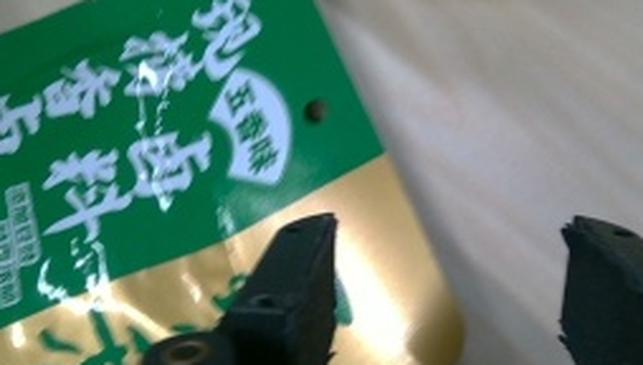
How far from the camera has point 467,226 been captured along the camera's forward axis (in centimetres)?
15.2

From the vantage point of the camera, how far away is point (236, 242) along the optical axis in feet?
0.526

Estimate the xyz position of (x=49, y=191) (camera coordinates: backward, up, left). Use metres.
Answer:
(-0.177, -0.003, 0.080)

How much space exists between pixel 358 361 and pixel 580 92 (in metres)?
0.102

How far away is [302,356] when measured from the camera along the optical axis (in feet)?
0.240

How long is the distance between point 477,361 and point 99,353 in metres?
0.101

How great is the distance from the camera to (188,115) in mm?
180

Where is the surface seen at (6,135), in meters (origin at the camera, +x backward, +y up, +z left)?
(-0.190, 0.014, 0.099)

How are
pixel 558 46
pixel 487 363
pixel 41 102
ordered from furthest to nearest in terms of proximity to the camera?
pixel 41 102 → pixel 558 46 → pixel 487 363

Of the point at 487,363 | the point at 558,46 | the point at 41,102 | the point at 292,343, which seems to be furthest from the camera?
the point at 41,102

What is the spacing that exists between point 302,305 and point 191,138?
4.46 inches

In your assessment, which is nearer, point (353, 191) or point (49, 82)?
point (353, 191)

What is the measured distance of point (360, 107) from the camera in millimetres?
159

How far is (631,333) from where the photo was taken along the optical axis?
69 mm

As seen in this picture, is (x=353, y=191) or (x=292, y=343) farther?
(x=353, y=191)

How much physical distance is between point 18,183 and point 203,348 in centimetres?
13.7

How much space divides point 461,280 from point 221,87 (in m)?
0.094

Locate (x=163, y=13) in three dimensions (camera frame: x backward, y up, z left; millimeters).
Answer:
(-198, 56, 52)

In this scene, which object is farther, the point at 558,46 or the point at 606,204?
the point at 558,46

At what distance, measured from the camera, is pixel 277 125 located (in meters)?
0.166

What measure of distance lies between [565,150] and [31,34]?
18.3cm

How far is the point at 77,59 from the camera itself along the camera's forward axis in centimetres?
19.7

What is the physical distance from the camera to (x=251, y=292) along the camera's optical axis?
76 mm
